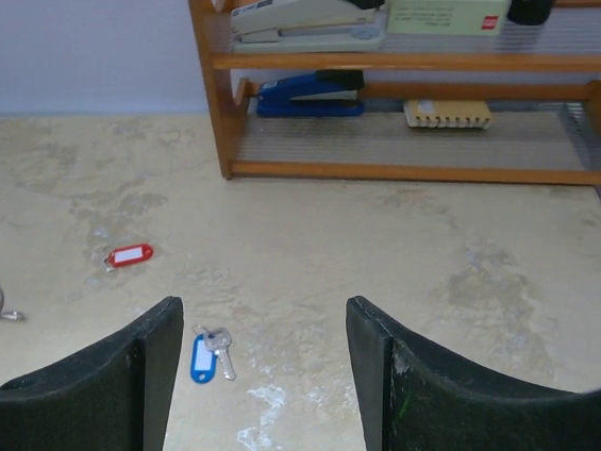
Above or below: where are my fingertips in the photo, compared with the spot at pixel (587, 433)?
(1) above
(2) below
(1)
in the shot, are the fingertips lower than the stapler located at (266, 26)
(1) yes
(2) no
(1)
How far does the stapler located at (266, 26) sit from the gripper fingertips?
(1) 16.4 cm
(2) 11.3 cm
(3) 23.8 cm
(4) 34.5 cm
(4)
